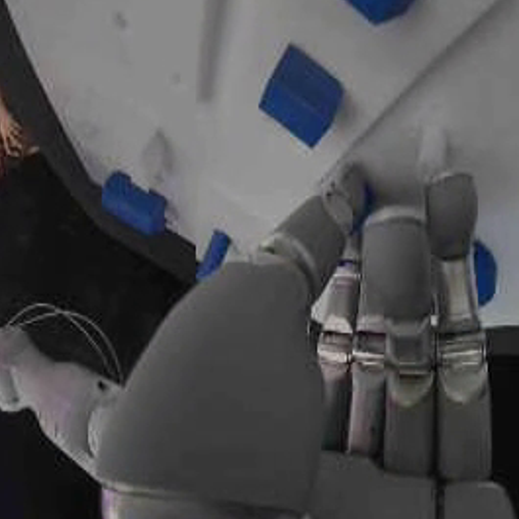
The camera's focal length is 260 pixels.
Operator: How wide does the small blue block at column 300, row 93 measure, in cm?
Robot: 2.1 cm
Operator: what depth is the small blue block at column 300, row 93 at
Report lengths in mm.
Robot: 67 mm
